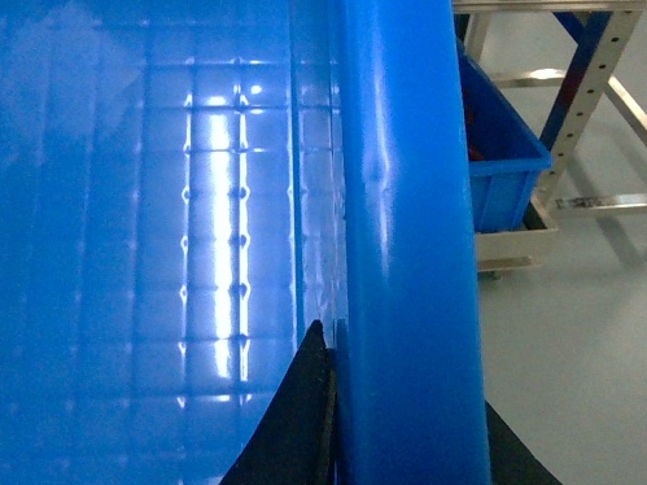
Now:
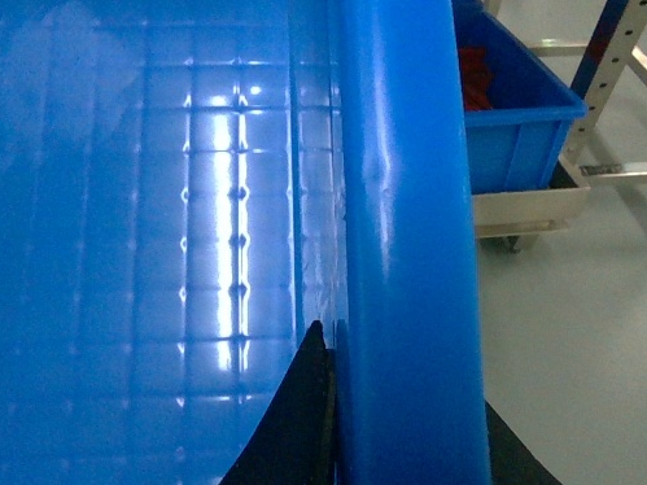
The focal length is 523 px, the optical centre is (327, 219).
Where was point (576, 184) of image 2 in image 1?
[545, 226]
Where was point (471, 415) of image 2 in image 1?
on the gripper
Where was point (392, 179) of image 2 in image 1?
moved
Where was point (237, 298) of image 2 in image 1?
moved
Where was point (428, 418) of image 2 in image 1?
on the gripper
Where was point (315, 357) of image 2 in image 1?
on the gripper
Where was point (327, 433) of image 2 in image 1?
on the gripper
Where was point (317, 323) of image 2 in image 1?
on the gripper
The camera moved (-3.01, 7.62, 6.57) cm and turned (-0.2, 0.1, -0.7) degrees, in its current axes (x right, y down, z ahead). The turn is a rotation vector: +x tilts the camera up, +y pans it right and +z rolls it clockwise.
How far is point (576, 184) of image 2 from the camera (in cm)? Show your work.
Same point in image 1: (545, 226)
Lens distortion: small
Without the rotation = (545, 226) rotated by (0.2, -0.1, 0.7) degrees = (544, 227)
Parallax in y = 227 - 184 = 43 px
Pixels from centre = 227 - 219 = 8 px
Depth = (focal length × move down - pixels from centre × move ahead) / parallax = (523 × 7.62 - 8 × 6.57) / 43 = (3985.26 - 52.56) / 43 = 3932.7 / 43 = 91.5 cm
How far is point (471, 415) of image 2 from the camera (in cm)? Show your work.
Same point in image 1: it moves with the camera, so can't triangulate
Estimated depth ≈ 6.3 cm
